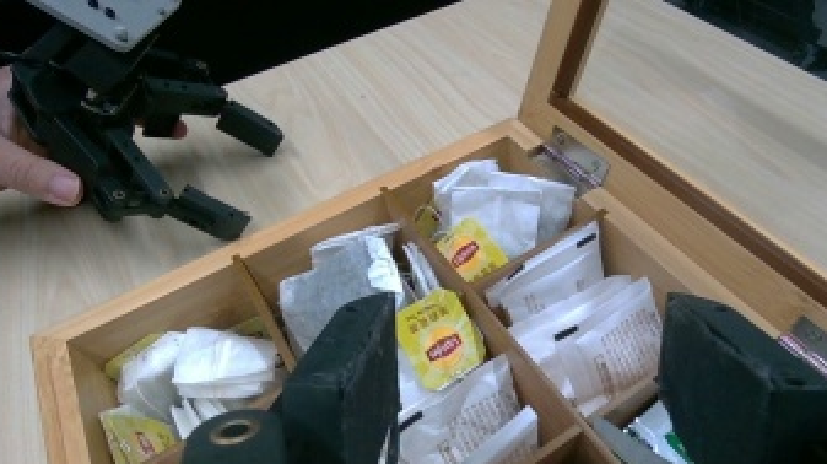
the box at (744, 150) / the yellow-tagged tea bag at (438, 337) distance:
27.8 cm
